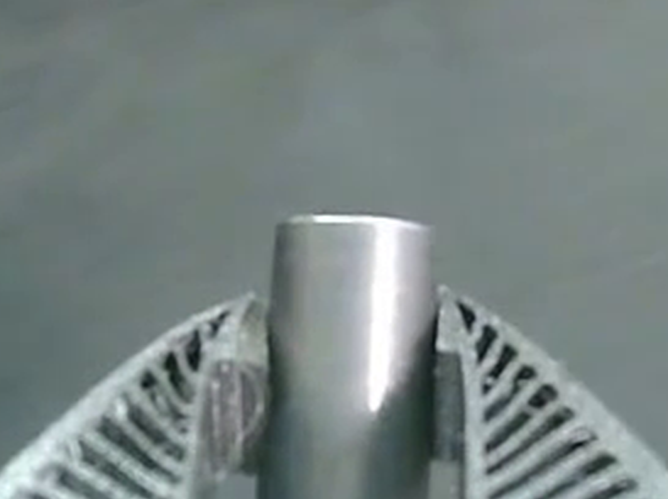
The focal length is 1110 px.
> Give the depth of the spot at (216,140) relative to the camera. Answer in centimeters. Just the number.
23.7
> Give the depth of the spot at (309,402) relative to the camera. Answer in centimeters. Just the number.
12.6
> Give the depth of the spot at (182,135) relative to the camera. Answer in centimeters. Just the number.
23.7
